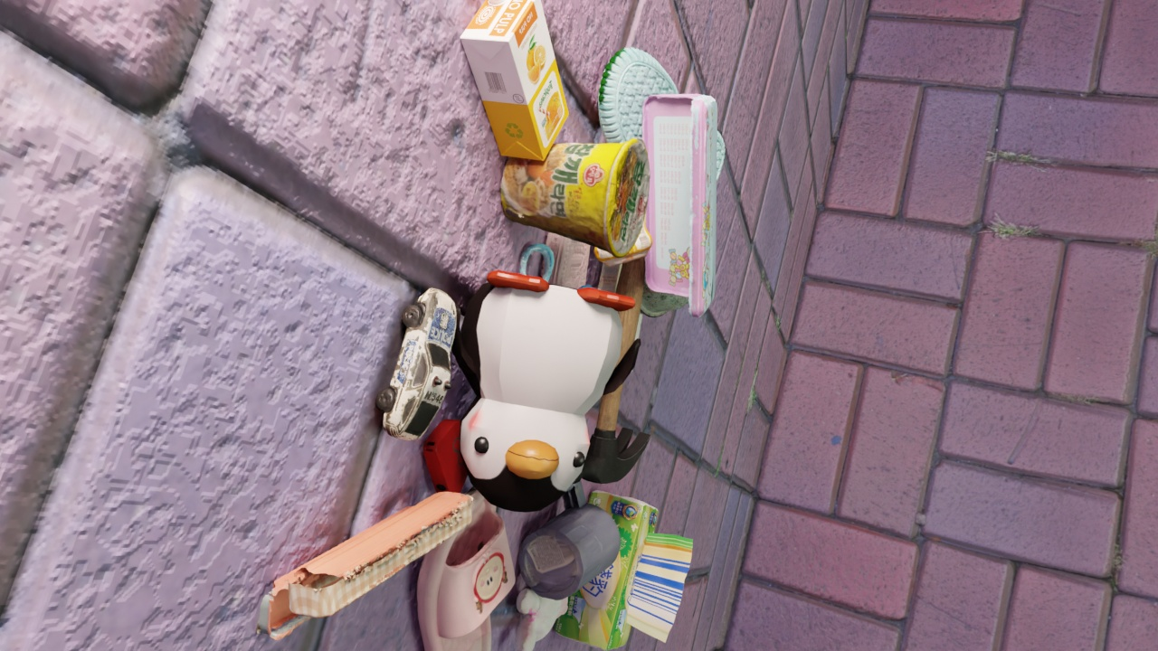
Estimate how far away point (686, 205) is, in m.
0.812
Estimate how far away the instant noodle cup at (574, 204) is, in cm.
71.2
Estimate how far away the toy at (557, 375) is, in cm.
68.6
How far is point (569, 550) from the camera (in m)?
0.891
